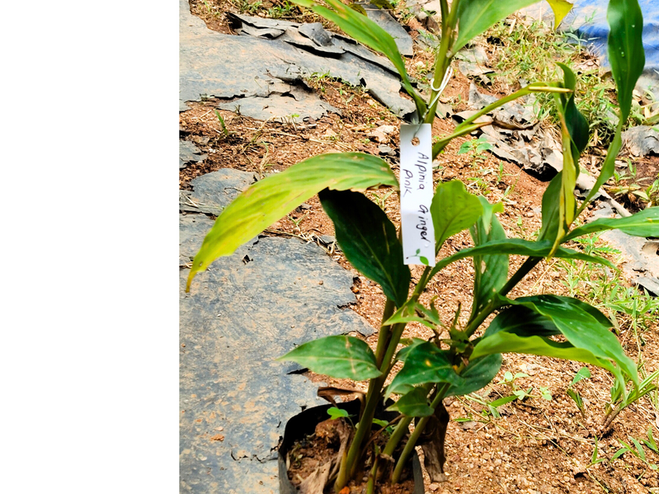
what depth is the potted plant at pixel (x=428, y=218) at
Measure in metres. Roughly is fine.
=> It's about 0.91 m away.
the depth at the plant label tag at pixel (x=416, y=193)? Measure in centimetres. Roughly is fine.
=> Close to 90 cm.
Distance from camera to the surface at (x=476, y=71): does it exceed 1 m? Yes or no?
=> Yes.
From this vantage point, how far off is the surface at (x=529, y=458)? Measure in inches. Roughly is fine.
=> The depth is 50 in.
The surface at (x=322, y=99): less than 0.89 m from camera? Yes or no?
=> No.
